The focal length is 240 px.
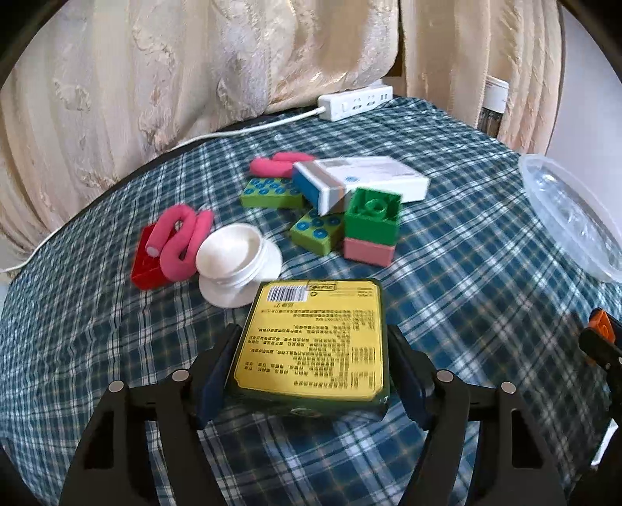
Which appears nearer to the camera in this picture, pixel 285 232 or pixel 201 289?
pixel 201 289

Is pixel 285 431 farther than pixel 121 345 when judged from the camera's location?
No

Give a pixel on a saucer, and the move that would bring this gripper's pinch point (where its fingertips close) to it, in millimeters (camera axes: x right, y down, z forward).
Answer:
(223, 296), offset (-59, -13, 23)

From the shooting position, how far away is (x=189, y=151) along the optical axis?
35.0cm

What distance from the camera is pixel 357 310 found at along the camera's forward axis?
0.102m

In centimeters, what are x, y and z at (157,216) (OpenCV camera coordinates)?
(-18.3, -5.6, 23.7)

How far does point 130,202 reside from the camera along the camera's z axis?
0.881 feet

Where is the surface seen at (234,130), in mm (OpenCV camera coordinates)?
(-139, -238, 367)

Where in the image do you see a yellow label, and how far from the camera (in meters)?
(317, 335), 0.096 meters

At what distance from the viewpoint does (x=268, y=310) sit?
0.359ft

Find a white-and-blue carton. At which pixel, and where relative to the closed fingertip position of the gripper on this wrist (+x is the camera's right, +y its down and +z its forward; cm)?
(358,179), offset (3.4, -9.7, 3.6)

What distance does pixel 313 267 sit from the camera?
0.168 meters

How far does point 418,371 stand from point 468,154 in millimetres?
315

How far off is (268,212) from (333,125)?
22.3 cm

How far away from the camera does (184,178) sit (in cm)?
28.2

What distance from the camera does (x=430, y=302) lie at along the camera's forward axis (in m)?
0.141

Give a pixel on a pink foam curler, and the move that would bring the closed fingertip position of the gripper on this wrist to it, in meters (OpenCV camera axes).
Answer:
(179, 241), offset (-0.106, -0.052, 0.040)

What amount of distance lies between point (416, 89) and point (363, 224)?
0.558 metres

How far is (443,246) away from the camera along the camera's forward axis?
167mm

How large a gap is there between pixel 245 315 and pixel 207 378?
0.260 feet

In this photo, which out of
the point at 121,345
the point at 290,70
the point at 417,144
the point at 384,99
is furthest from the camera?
the point at 384,99

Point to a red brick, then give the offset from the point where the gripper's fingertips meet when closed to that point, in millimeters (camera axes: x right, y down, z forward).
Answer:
[142, 265], offset (-139, -34, 31)
